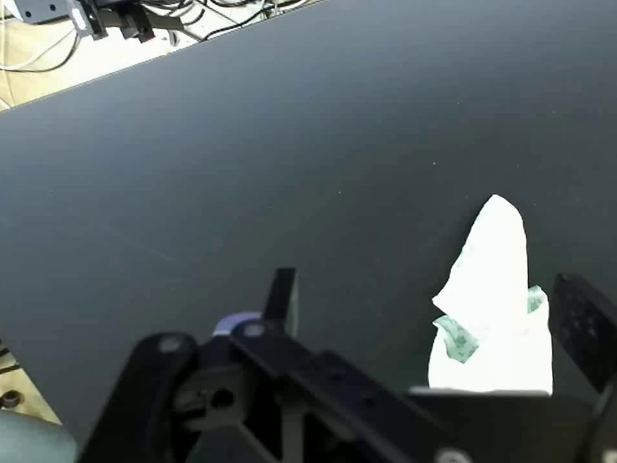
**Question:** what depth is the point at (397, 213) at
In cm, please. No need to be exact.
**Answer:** Maybe 60 centimeters.

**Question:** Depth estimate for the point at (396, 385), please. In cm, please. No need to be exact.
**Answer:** Depth: 72 centimeters.

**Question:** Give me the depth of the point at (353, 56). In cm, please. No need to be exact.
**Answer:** I'd say 53 centimeters.

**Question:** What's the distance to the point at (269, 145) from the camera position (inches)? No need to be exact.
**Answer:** 23 inches, roughly.

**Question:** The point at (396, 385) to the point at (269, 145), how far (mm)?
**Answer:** About 412 millimeters apart.

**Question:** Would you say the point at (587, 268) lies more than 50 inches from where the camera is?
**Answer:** No

